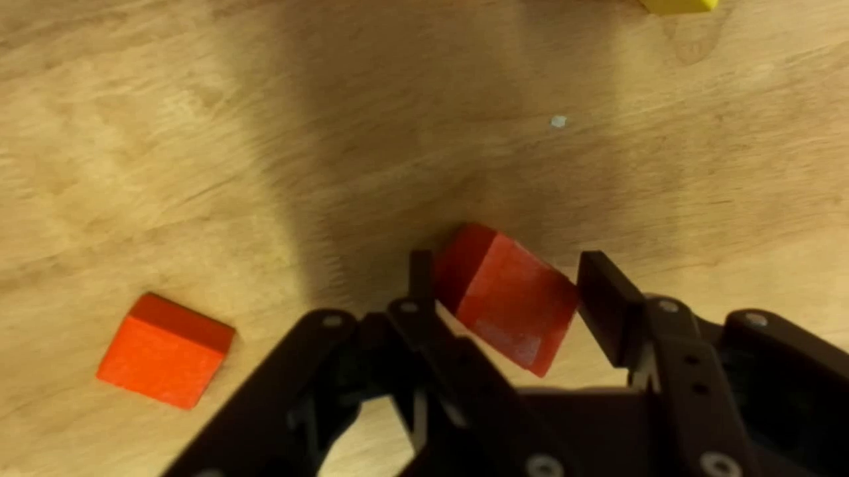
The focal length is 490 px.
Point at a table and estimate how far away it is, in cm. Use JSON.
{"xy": [133, 166], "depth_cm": 15.0}
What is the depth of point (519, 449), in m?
0.071
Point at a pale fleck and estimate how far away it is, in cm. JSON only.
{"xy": [558, 122], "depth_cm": 16.3}
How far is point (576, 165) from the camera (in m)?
0.171
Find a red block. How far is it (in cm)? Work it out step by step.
Location: (517, 299)
Edges: (439, 249), (564, 336)
Size in pixels = √((564 − 439)² + (336 − 249)²) = 152 px
True size ≈ 5.1 cm
Distance = focal length × true size ÷ size in pixels = 490 × 5.1 ÷ 152 = 16.4 cm
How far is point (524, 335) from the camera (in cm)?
15.2
